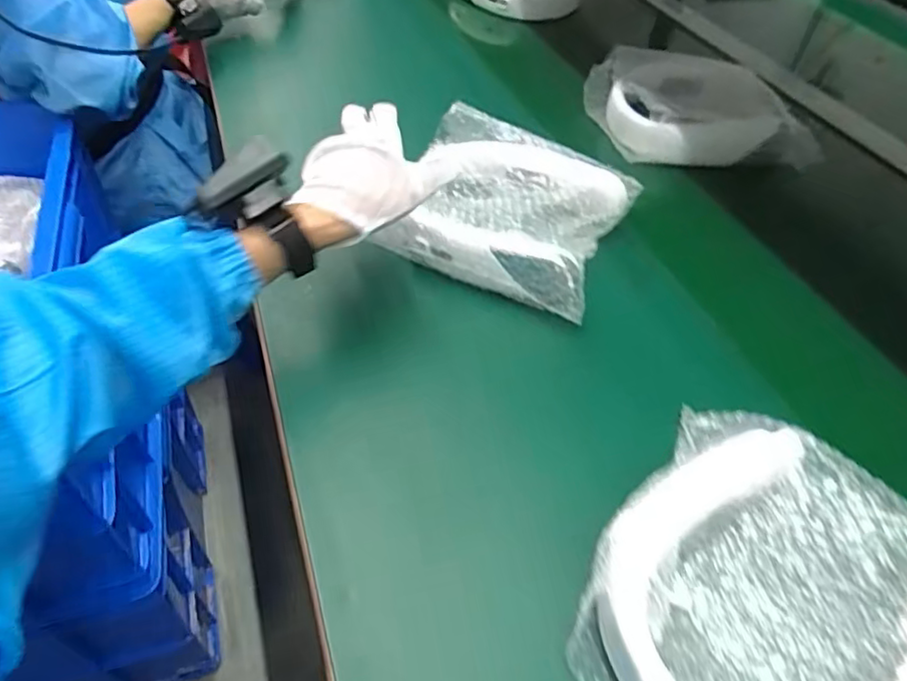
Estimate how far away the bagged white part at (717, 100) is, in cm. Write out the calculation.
Edge pixels: (584, 108), (809, 129)
Real size ≈ 30.7 cm
Apparent size = √((809 − 584)² + (129 − 108)²) = 226 px
Focal length ≈ 610 px
Depth = focal length × real size ÷ apparent size = 610 × 30.7 ÷ 226 = 82.9 cm
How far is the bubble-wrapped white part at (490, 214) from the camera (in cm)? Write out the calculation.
Edge pixels: (378, 231), (583, 322)
Real size ≈ 22.2 cm
Apparent size = √((583 − 378)² + (322 − 231)²) = 224 px
Depth = focal length × real size ÷ apparent size = 610 × 22.2 ÷ 224 = 60.5 cm
